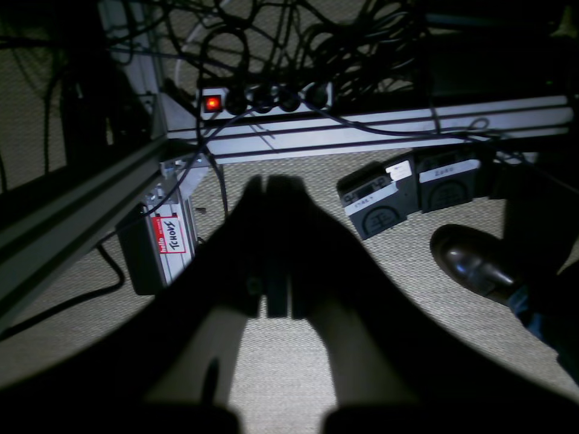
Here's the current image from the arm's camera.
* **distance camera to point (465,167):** 59.6 cm.
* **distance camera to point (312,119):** 52.4 cm.
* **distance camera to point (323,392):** 89.8 cm.
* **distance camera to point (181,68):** 52.0 cm.
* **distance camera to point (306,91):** 51.7 cm.
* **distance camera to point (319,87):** 51.5 cm.
